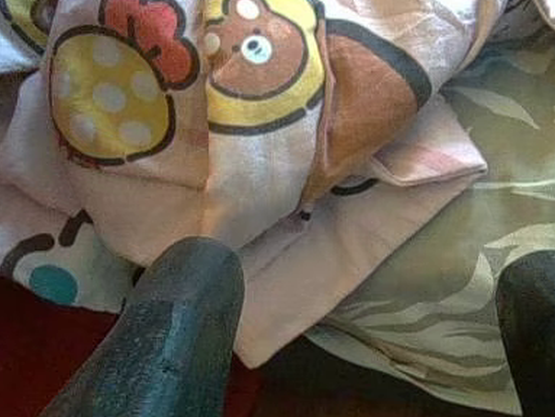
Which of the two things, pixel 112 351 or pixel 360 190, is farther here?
pixel 360 190

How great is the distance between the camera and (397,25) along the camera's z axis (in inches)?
10.30

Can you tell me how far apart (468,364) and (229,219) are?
0.224 m

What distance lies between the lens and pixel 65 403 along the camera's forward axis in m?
0.061

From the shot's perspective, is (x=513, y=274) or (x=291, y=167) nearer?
(x=513, y=274)

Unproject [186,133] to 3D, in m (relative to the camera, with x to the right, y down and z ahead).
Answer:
(-0.041, -0.033, 0.267)

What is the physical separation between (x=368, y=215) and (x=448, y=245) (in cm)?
4.8

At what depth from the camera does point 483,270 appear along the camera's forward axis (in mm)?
300

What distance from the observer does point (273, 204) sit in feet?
0.846

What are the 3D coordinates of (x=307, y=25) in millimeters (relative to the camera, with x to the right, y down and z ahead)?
(13, -79, 257)

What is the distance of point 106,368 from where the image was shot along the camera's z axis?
64mm

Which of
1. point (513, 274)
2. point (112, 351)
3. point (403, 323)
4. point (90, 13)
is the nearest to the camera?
point (112, 351)

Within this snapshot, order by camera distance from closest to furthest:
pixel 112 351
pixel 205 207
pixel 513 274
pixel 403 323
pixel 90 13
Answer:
1. pixel 112 351
2. pixel 513 274
3. pixel 205 207
4. pixel 90 13
5. pixel 403 323

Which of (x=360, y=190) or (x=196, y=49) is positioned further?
(x=360, y=190)

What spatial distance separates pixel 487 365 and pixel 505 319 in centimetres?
31.3

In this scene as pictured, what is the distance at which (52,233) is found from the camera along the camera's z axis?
1.045ft

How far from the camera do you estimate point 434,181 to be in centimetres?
28.4

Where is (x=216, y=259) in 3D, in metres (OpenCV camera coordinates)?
(-0.010, 0.009, 0.096)

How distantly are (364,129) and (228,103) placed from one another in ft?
0.204

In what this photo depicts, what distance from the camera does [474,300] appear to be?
313 mm

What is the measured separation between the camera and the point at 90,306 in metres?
0.332

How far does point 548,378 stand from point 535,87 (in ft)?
0.834

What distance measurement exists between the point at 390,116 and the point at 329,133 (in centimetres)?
3.0
